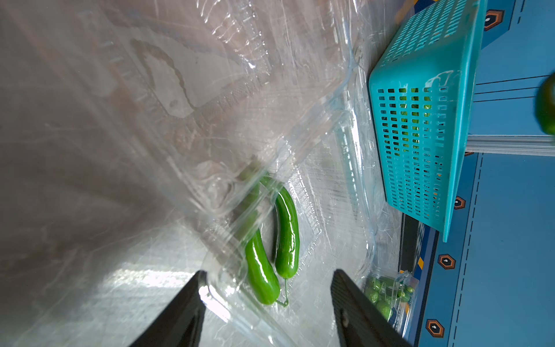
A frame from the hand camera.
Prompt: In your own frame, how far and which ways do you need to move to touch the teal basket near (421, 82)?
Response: Right: 17.5 cm / up: 7.2 cm / forward: 18.4 cm.

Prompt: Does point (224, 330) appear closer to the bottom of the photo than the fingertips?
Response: Yes.

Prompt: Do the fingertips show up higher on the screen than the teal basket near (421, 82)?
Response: No.

